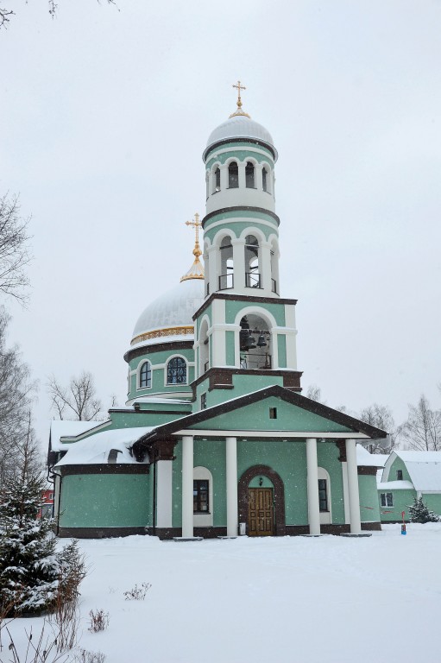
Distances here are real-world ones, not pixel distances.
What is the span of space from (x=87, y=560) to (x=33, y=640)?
7.81m

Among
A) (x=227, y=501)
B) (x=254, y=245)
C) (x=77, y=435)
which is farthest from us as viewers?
(x=77, y=435)

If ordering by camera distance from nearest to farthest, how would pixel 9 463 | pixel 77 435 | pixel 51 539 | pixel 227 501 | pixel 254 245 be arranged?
pixel 51 539
pixel 227 501
pixel 254 245
pixel 77 435
pixel 9 463

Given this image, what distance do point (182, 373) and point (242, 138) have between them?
445 inches

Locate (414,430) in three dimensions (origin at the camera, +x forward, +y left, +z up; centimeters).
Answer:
(6362, -1969, -1002)

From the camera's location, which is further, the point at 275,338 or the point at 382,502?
the point at 382,502

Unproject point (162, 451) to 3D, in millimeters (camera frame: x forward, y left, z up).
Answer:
(21688, 1999, -4162)

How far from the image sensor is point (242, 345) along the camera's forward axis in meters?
25.1

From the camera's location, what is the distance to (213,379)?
933 inches

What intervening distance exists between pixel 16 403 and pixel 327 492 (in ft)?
62.3

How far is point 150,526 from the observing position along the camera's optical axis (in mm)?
22984

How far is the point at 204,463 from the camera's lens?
2245 cm

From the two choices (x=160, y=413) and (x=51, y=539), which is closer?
(x=51, y=539)

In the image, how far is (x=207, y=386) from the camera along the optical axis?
24.5m

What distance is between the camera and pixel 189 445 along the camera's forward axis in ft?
69.4

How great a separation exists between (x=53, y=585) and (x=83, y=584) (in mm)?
2581

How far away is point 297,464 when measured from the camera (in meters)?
23.4

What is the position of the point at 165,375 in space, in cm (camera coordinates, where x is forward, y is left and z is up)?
(3078, 271, -218)

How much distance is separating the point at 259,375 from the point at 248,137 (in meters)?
10.3

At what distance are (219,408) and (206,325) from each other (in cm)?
530

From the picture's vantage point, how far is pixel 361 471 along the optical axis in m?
26.9

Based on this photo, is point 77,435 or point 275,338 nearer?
point 275,338

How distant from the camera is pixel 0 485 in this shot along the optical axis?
30.6ft
